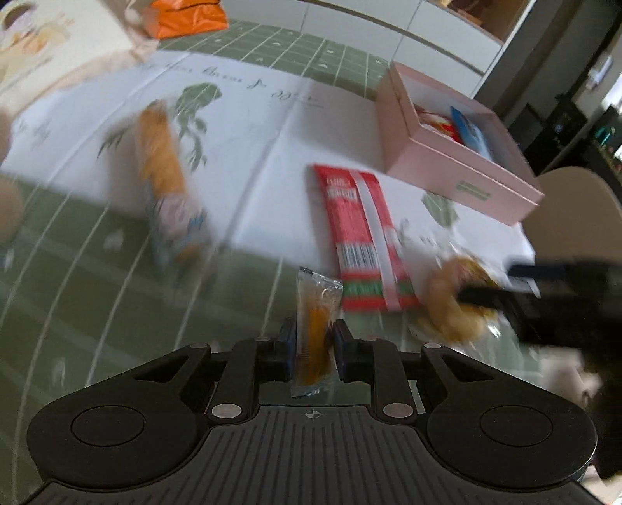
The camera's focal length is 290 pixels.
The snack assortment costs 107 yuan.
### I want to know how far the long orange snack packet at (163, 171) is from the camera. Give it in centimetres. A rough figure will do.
17

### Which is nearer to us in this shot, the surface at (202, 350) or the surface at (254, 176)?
surface at (202, 350)

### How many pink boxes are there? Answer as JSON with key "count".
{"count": 1}

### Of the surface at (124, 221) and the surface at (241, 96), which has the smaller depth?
surface at (124, 221)

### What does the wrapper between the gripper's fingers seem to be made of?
It seems to be made of clear plastic.

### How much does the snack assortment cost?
107 yuan

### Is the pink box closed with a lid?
No, the pink box is open, with packets visible inside.

